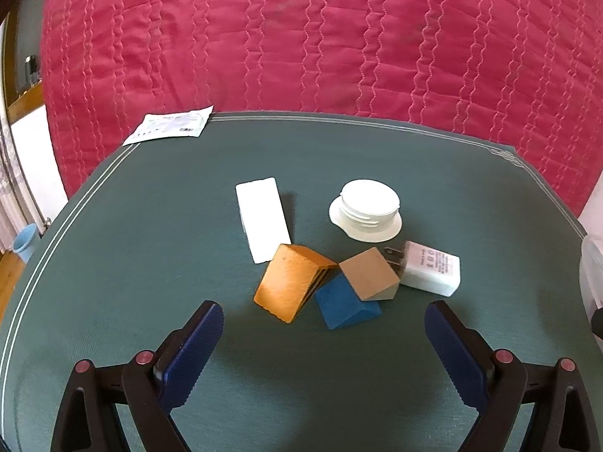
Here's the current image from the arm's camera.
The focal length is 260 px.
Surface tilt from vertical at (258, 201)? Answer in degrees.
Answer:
Roughly 44 degrees.
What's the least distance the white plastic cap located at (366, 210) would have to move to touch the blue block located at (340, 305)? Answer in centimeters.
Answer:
Roughly 5.6 cm.
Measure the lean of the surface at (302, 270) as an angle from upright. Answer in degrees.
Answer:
Roughly 47 degrees.
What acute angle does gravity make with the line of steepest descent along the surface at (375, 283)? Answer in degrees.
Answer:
Roughly 79 degrees.
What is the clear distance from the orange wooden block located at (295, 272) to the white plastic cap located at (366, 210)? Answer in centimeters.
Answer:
Roughly 5.1 cm.
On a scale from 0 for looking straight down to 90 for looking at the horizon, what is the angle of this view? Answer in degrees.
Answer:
Roughly 46 degrees.
